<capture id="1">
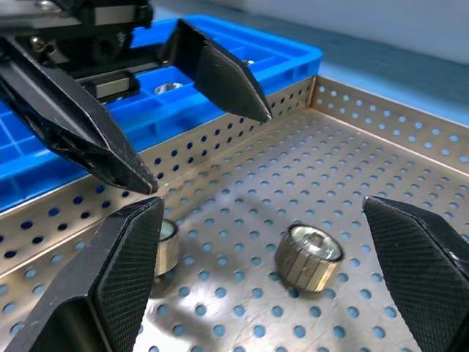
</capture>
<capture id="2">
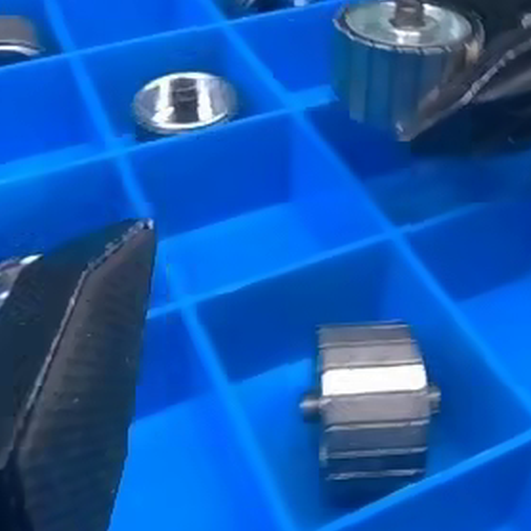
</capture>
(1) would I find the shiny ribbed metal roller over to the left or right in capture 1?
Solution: Right.
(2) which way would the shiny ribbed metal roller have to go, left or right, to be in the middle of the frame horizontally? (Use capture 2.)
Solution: Left.
